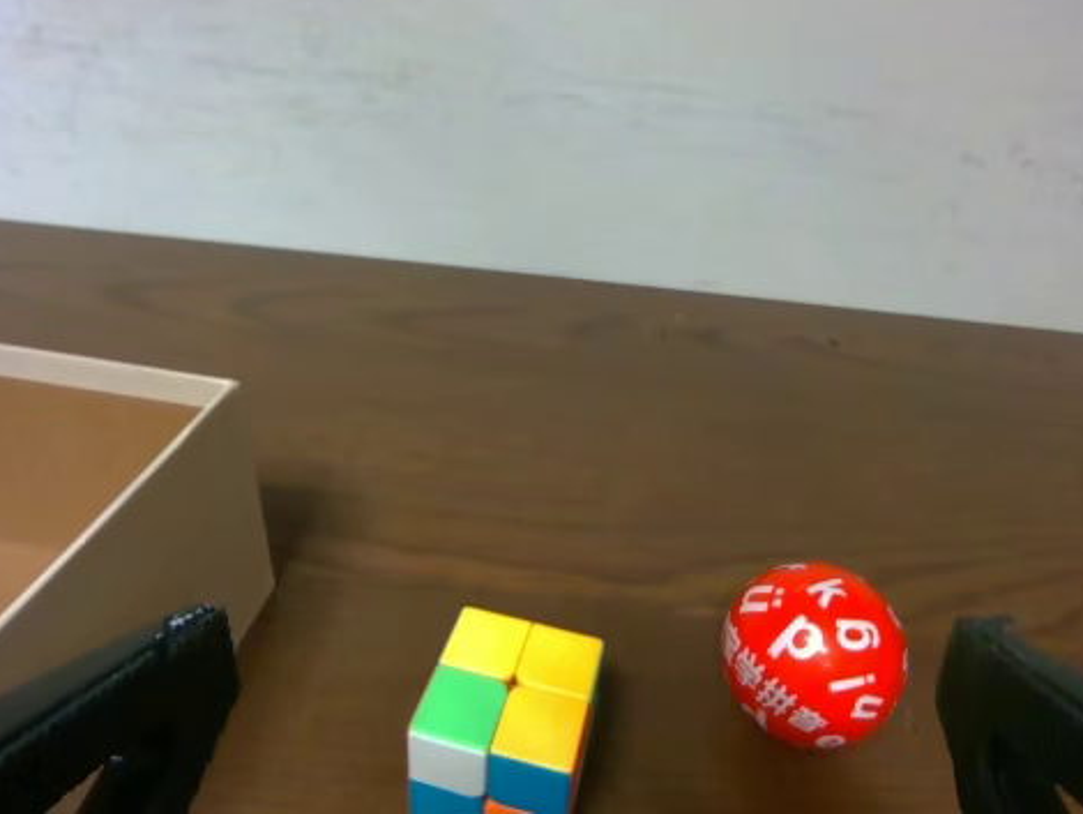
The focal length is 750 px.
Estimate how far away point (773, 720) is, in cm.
25.3
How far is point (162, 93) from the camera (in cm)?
55.4
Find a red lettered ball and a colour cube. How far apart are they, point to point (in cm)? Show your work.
Red lettered ball: at (816, 656), depth: about 24.1 cm
Colour cube: at (503, 718), depth: about 21.6 cm
Gap in the image plane: about 9.9 cm
Depth gap = 24.1 - 21.6 = 2.5 cm
Total distance = sqrt(gap in the image plane^2 + depth gap^2) = sqrt(9.9^2 + 2.5^2) = 10.2 cm
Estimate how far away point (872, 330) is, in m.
0.585
